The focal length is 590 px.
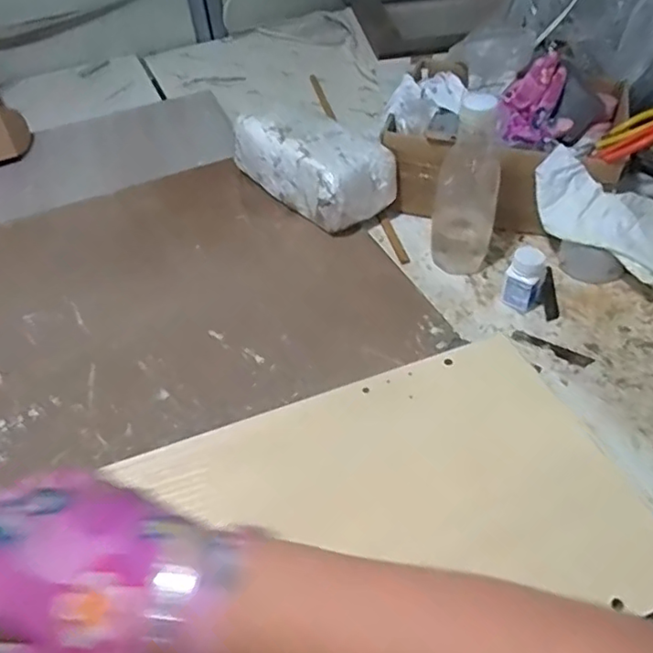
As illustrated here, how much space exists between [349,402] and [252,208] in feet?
1.891

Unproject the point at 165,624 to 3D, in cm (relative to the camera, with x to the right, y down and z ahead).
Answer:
(-6.2, 11.5, 22.8)

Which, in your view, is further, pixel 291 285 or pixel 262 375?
pixel 291 285

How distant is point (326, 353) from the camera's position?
67.6 cm

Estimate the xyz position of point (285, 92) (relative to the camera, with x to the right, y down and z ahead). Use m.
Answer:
(-0.083, -0.473, 1.189)

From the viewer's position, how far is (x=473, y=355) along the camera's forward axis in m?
0.426

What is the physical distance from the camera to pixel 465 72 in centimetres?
93.7

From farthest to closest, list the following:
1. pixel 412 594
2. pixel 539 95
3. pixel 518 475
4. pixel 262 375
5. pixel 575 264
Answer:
pixel 539 95 > pixel 575 264 > pixel 262 375 > pixel 518 475 > pixel 412 594

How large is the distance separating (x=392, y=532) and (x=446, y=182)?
1.583 feet

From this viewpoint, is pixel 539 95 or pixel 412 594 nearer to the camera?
pixel 412 594

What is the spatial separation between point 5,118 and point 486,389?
37.87 inches

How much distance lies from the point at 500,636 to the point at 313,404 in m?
0.205

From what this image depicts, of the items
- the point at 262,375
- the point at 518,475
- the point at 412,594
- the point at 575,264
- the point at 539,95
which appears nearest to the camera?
the point at 412,594

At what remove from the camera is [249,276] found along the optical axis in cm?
80.8

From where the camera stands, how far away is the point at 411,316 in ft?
2.337

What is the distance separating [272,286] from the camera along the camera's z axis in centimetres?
78.0

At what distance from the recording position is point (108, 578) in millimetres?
238

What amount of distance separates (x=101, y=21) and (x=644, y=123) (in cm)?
112.7

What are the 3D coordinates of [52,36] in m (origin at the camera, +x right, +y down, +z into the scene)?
(-0.592, -0.627, 1.265)

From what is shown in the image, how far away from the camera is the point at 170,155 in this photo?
1052mm

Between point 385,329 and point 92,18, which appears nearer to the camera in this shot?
point 385,329

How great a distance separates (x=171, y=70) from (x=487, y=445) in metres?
1.161

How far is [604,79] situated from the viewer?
897mm
